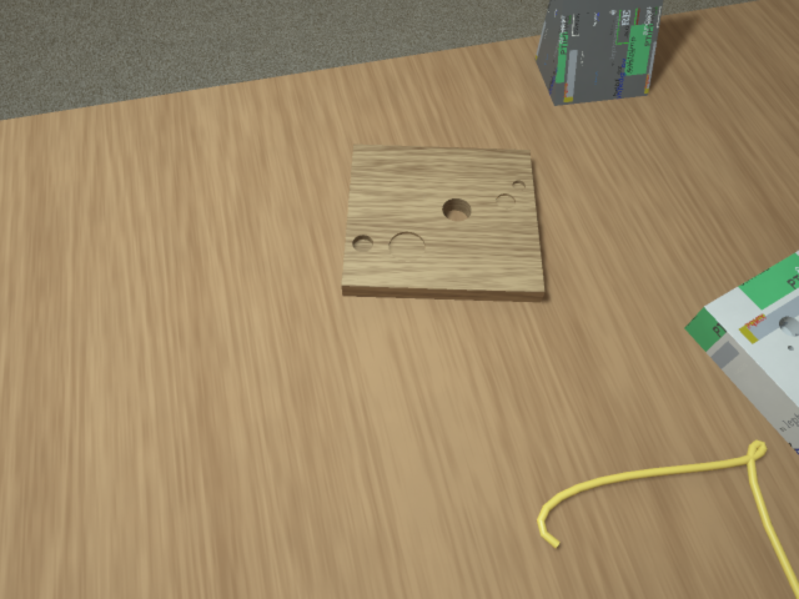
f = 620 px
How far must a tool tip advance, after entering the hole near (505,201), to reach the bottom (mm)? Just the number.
3

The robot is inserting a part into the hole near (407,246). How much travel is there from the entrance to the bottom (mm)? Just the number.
3

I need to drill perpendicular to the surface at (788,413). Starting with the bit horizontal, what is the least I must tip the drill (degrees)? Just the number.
0

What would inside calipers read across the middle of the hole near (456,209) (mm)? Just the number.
27

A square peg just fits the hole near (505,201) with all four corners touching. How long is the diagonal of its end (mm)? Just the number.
18

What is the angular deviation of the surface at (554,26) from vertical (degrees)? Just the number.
0

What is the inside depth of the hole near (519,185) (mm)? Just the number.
4

